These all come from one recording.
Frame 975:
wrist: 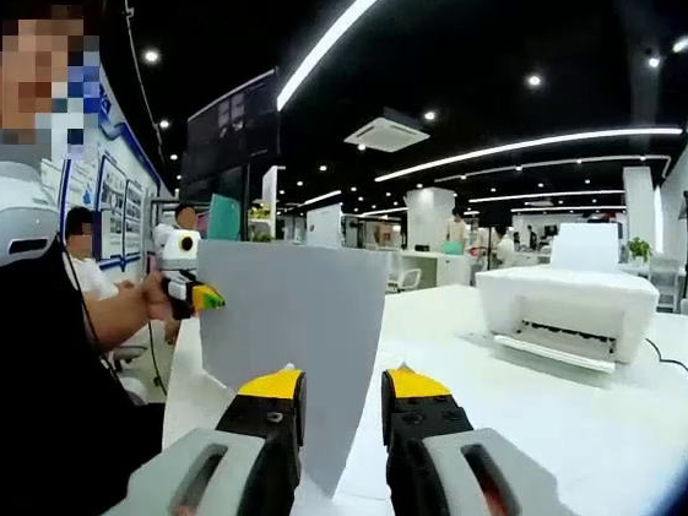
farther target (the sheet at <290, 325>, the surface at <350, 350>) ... The sheet at <290, 325>.
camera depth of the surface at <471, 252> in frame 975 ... 3.96 m.
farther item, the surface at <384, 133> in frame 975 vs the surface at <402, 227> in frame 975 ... The surface at <402, 227> in frame 975.
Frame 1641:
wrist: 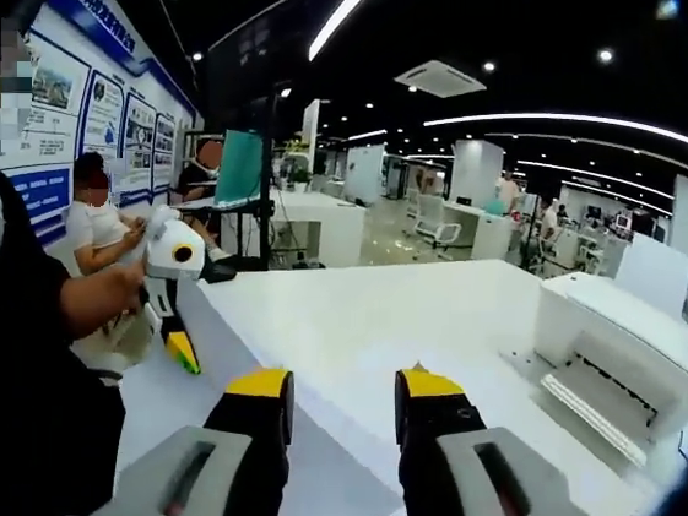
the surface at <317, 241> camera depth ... 2.19 m.
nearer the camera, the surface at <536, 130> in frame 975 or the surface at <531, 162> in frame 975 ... The surface at <536, 130> in frame 975.
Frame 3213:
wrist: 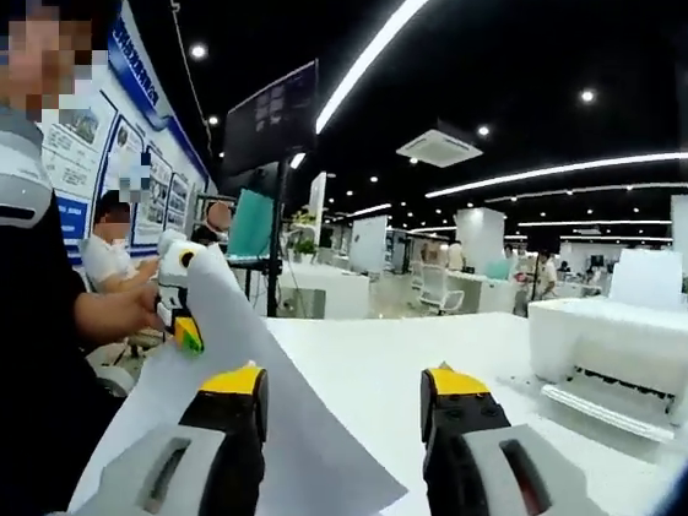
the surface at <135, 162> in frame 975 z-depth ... 2.72 m.
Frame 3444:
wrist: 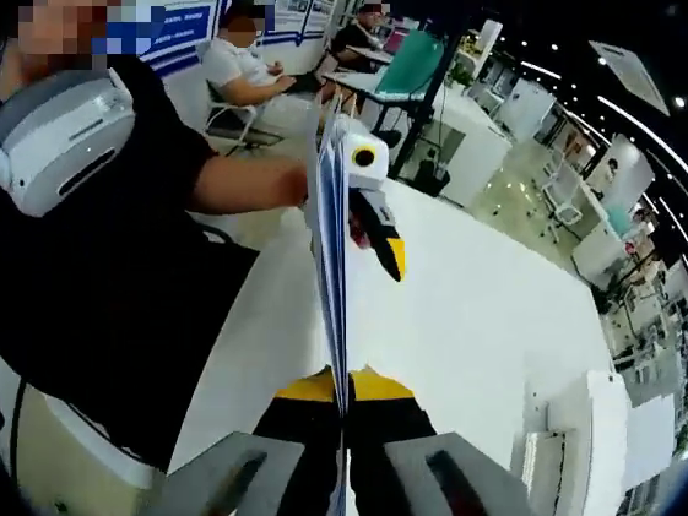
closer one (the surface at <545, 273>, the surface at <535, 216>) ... The surface at <545, 273>.
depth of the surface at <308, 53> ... 2.85 m.
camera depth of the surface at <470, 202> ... 2.06 m.
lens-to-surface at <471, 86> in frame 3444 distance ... 2.29 m.
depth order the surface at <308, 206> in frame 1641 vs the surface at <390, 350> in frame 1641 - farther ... The surface at <308, 206> in frame 1641.
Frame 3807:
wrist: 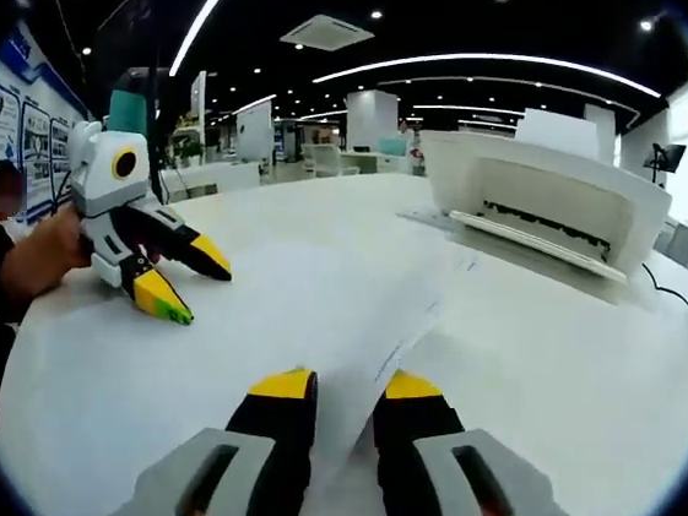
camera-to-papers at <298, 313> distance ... 0.18 m.
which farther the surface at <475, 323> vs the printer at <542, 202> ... The printer at <542, 202>.
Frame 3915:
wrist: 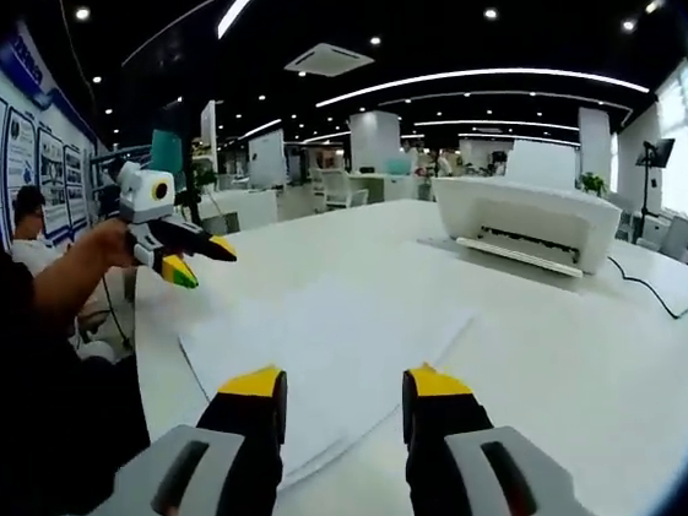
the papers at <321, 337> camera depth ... 0.27 m.
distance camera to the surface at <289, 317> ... 0.30 m.
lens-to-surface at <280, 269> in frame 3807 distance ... 0.24 m.
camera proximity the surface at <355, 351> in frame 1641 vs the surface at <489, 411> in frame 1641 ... The surface at <489, 411> in frame 1641.
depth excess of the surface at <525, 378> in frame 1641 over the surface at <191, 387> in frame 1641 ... 0.05 m.
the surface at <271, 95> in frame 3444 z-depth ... 1.10 m.
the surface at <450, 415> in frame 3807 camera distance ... 0.07 m.
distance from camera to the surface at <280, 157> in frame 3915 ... 2.47 m.
